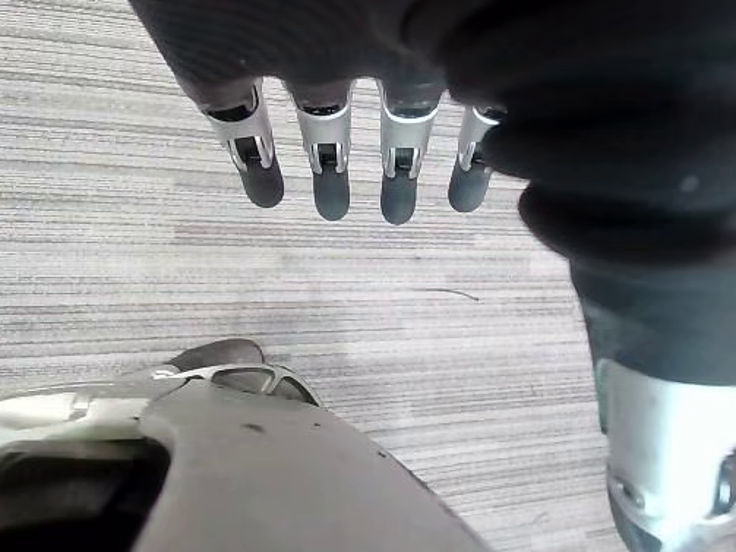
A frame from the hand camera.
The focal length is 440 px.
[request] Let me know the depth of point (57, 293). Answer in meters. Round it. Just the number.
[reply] 0.49
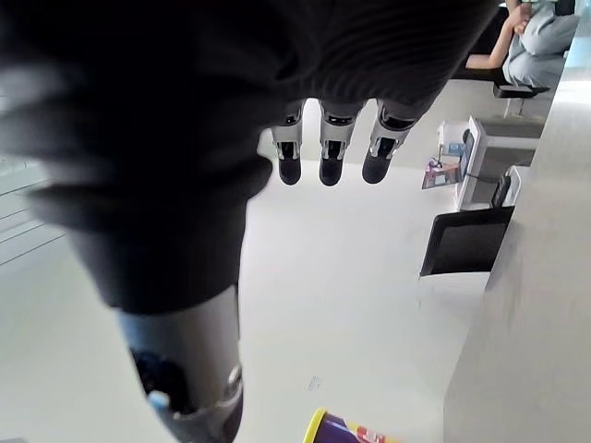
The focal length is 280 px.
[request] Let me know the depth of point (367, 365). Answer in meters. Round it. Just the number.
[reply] 0.93
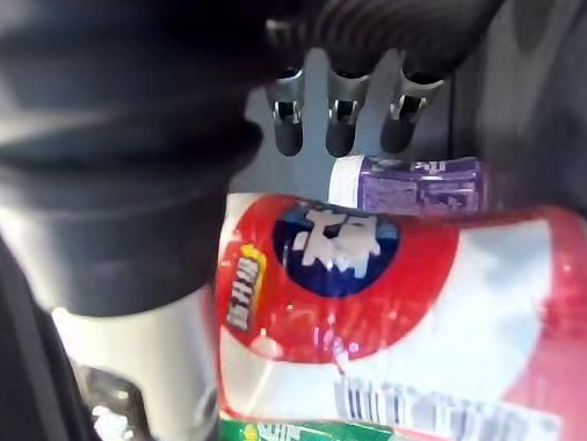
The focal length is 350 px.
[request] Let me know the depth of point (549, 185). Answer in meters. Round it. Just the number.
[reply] 0.11
